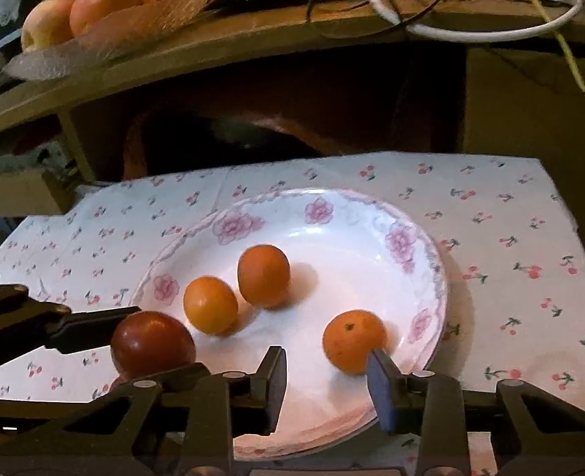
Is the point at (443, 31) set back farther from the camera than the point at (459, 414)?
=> yes
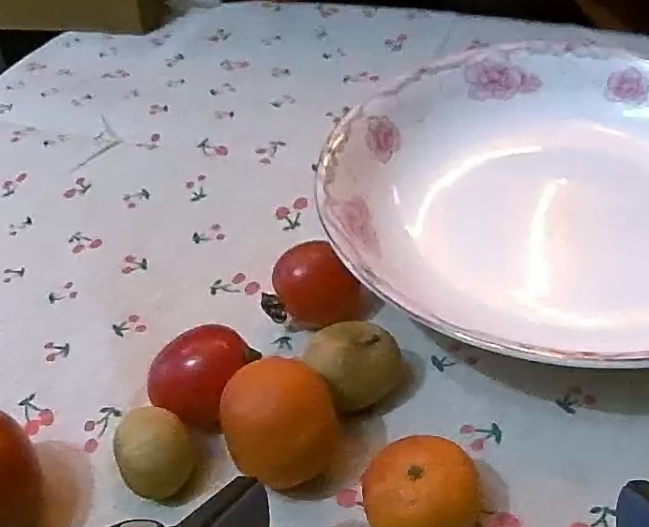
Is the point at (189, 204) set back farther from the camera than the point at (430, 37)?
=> no
